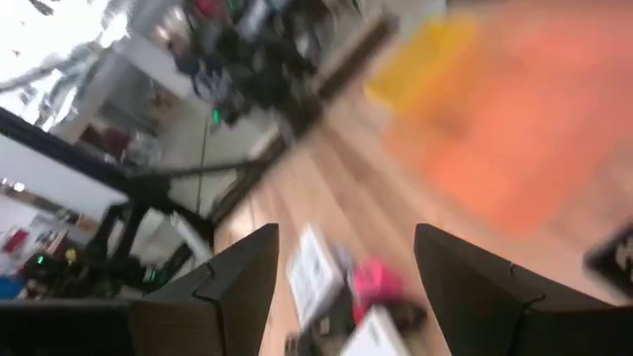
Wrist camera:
**Question:** How far does point column 444, row 93 lie from the point of view of this shot in inches? Answer in JSON.
**Answer:** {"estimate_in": 17.4}

**Question:** Is point column 59, row 256 at a shallower depth than point column 61, row 64? Answer in JSON.
**Answer:** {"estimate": true}

**Question:** How far away from the viewer does point column 396, row 178 sit in inches? Answer in JSON.
**Answer:** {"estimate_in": 17.4}

**Question:** Relative to the camera, is point column 484, row 230 nearer than point column 339, row 56? Answer in JSON.
**Answer:** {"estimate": true}

